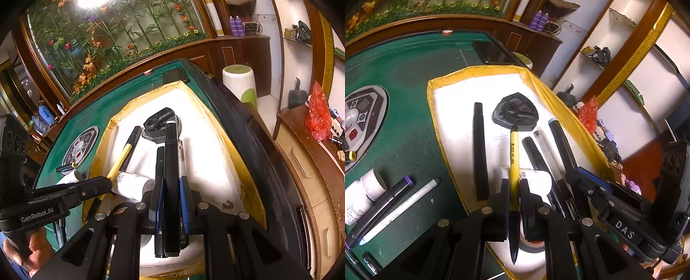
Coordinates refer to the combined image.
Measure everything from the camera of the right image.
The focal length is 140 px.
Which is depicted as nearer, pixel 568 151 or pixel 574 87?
pixel 568 151

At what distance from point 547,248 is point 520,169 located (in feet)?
0.33

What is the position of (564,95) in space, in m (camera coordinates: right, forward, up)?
(0.444, 1.231, 0.419)

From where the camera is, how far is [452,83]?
189 millimetres

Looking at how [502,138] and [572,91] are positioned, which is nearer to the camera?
[502,138]

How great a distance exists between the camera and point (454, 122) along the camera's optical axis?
177mm

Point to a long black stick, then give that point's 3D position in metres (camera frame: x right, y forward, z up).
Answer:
(479, 152), at (-0.044, 0.158, -0.015)

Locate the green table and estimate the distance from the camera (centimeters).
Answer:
(406, 97), 17.4 centimeters

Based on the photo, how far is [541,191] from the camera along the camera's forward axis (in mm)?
143

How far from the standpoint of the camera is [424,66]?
22.9 centimetres

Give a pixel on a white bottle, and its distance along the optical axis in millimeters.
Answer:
(535,177), 146 millimeters

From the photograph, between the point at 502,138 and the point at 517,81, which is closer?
the point at 502,138

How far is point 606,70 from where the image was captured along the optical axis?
0.83 m

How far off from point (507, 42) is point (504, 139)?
130.2cm

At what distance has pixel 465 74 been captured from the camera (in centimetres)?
19.6

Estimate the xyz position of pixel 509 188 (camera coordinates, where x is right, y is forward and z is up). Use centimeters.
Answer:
(-0.6, 10.6, -3.8)

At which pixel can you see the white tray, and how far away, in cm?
[460, 97], 19.5 cm

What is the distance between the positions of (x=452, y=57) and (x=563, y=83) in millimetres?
1140

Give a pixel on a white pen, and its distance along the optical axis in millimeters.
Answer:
[400,211], 94 millimeters

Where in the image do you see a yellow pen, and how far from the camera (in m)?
(514, 171), 0.127 m

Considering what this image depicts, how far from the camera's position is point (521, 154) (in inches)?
7.55

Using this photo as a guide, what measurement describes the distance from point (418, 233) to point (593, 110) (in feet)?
3.35

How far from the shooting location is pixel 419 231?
96 millimetres
